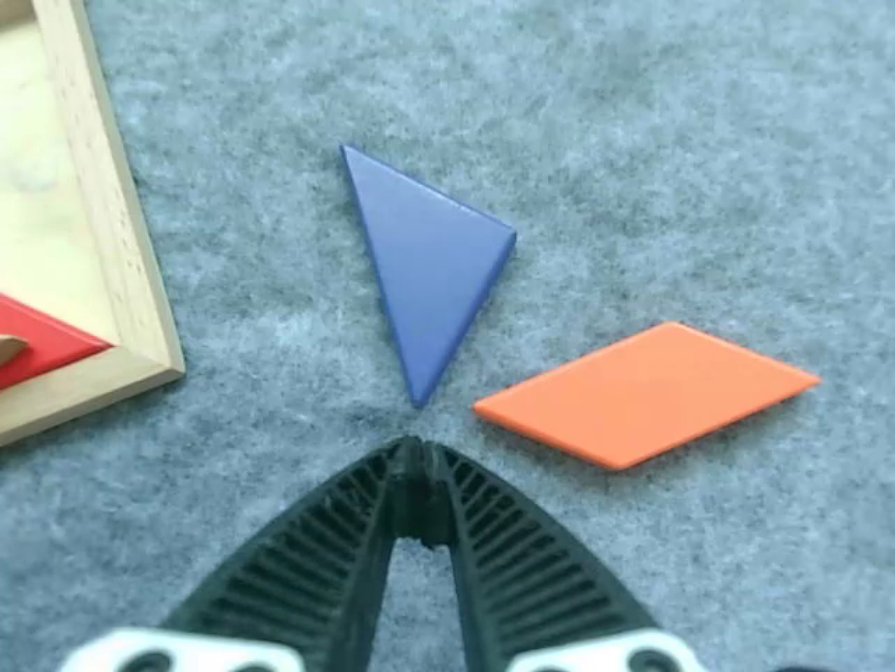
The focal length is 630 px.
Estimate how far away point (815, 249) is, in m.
0.149
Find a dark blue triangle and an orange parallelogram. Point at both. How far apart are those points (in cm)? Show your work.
Dark blue triangle: pixel (425, 265), depth ≈ 14.3 cm
Orange parallelogram: pixel (643, 391), depth ≈ 13.5 cm
Difference in the image plane ≈ 5.5 cm
Depth difference = 14.3 - 13.5 = 0.8 cm
Straight-line distance = √(difference in the image plane² + depth difference²) = √(5.5² + 0.8²) = 5.6 cm
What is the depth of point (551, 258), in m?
0.150
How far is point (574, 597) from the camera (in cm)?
8.6
